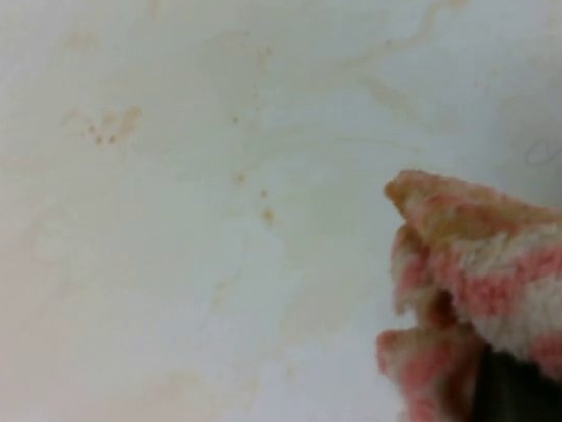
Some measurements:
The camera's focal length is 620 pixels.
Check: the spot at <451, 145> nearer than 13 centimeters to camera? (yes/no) no
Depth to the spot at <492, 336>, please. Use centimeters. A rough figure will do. 10
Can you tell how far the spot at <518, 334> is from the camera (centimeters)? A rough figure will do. 10
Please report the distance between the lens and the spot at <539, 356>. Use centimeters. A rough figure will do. 10
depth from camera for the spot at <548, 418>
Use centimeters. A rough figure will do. 8
